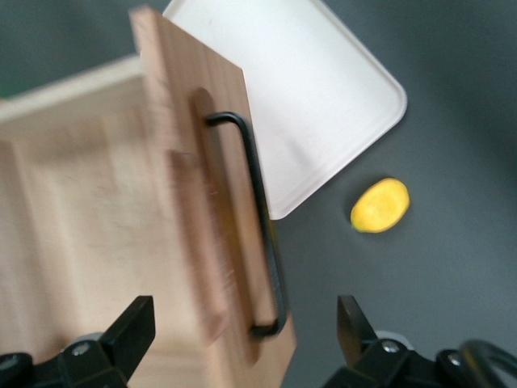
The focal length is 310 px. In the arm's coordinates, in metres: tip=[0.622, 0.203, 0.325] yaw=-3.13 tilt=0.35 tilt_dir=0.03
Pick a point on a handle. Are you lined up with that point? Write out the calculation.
Handle: pixel (270, 234)
Going straight down, the gripper lands at: (276, 263)
Gap right in the image ≈ -0.005 m
Gap up in the image ≈ 0.019 m
Image right, in the arm's axes = (cos(yaw), sin(yaw)) = (cos(-3.13), sin(-3.13)) = (-1.000, -0.012)
Image up, in the arm's axes = (-sin(yaw), cos(yaw)) = (0.012, -1.000)
Move = gap right * image right + gap up * image up = -0.005 * (-1.000, -0.012) + 0.019 * (0.012, -1.000) = (0.005, -0.019) m
New position = tip + move = (0.622, 0.203) + (0.005, -0.019) = (0.627, 0.184) m
Distance to move = sqrt(0.005^2 + (-0.019)^2) = 0.01965 m
Lined up (within 0.02 m)? 0.01965 < 0.02, so yes
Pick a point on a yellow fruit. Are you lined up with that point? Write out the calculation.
Yellow fruit: pixel (383, 204)
Going straight down, the gripper lands at: (276, 263)
Gap right in the image ≈ 0.070 m
Gap up in the image ≈ 0.000 m
Image right, in the arm's axes = (cos(yaw), sin(yaw)) = (cos(-3.13), sin(-3.13)) = (-1.000, -0.012)
Image up, in the arm's axes = (-sin(yaw), cos(yaw)) = (0.012, -1.000)
Move = gap right * image right + gap up * image up = 0.070 * (-1.000, -0.012) + 0.000 * (0.012, -1.000) = (-0.070, -0.001) m
New position = tip + move = (0.622, 0.203) + (-0.070, -0.001) = (0.552, 0.202) m
Distance to move = sqrt((-0.070)^2 + (-0.001)^2) = 0.070 m
Lined up (within 0.02 m)? 0.070 >= 0.02, so no
